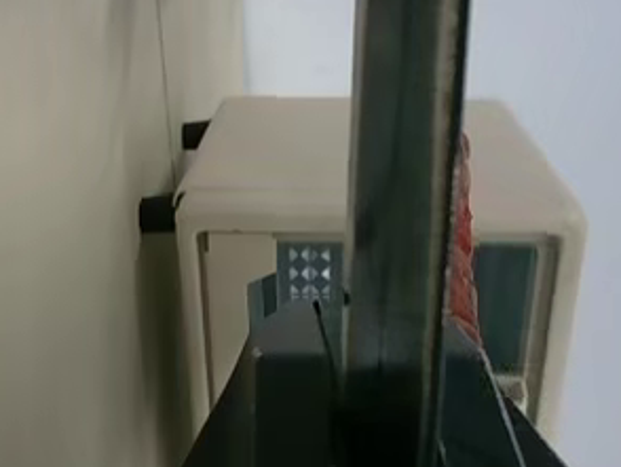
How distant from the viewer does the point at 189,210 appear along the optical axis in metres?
0.240

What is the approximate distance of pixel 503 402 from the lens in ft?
0.230

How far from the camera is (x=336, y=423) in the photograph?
0.216 ft

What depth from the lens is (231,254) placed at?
241 mm

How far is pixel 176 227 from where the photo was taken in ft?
0.824

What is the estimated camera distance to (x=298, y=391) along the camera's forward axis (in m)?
0.069
